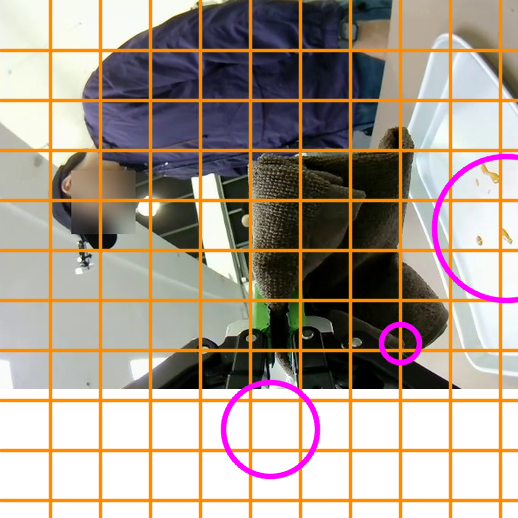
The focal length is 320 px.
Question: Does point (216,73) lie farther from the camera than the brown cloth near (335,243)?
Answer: Yes.

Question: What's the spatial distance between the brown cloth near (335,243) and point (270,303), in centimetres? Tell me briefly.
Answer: 3.6 cm

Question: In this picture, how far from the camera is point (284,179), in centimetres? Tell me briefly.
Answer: Depth: 10.8 cm.

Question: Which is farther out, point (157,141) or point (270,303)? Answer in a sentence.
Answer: The more distant is point (157,141).

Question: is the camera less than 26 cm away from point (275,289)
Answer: Yes.

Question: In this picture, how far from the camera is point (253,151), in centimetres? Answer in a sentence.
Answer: Its depth is about 72.3 cm.

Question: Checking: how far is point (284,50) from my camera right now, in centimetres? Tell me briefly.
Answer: 56.0 cm or so.

